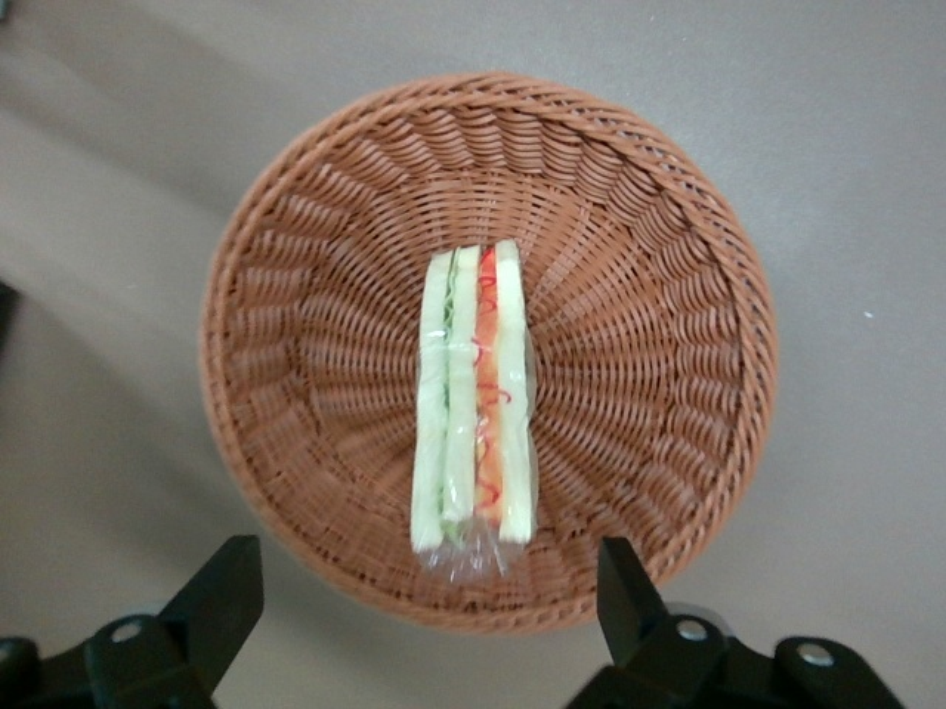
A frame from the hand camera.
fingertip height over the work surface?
7.4 inches
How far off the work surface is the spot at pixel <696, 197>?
2.1 inches
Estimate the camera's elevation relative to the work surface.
13.0 inches
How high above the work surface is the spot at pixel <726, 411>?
1.8 inches
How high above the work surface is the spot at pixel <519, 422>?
3.8 inches
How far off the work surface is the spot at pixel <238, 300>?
1.7 inches
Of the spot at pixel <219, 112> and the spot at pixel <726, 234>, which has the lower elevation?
the spot at pixel <219, 112>
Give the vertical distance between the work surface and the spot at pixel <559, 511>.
0.7 inches
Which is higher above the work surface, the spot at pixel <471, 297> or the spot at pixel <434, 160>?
the spot at pixel <471, 297>
